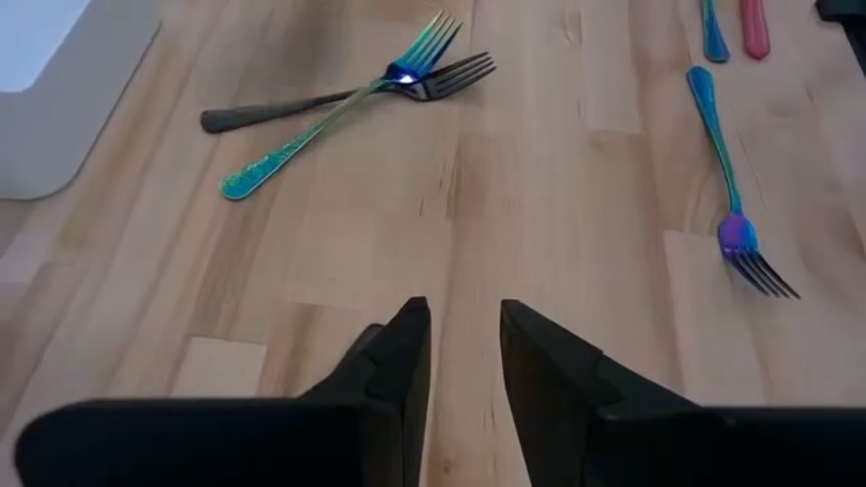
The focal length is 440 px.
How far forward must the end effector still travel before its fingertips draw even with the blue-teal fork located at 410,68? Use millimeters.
246 mm
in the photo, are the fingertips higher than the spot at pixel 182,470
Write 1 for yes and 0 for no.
1
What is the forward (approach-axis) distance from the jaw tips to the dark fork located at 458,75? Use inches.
9.9 in
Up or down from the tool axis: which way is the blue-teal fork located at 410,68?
up
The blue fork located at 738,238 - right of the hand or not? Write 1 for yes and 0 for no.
1
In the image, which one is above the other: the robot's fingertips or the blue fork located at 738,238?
the blue fork located at 738,238
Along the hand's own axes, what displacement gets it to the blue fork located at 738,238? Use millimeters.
180 mm to the right, 32 mm down, 164 mm forward
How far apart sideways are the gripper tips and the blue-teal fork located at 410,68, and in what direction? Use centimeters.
2.9 cm to the left
